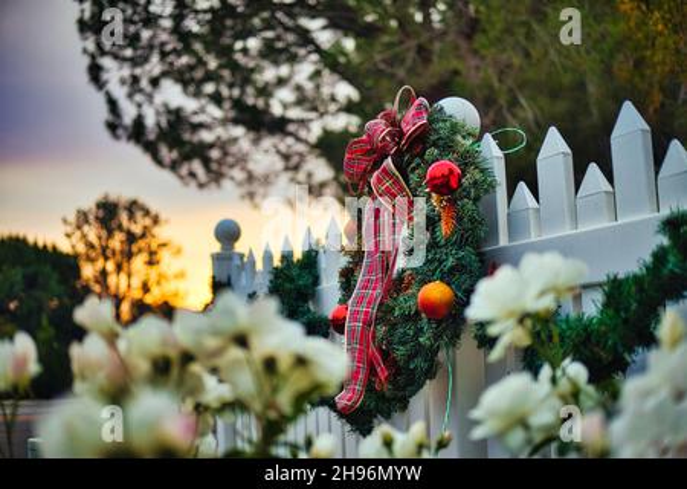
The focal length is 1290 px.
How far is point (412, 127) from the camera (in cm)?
217.2
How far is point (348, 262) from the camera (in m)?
2.40
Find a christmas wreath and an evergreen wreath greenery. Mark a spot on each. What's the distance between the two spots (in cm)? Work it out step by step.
Christmas wreath: at (425, 289), depth ≈ 203.9 cm
Evergreen wreath greenery: at (440, 262), depth ≈ 208.0 cm
Difference across the image ≈ 5.1 cm
Depth difference = 208.0 - 203.9 = 4.1 cm
Straight-line distance = √(difference across the image² + depth difference²) = √(5.1² + 4.1²) = 6.5 cm
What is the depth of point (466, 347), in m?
2.19
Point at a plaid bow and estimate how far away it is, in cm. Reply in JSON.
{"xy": [373, 280], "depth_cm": 222.1}
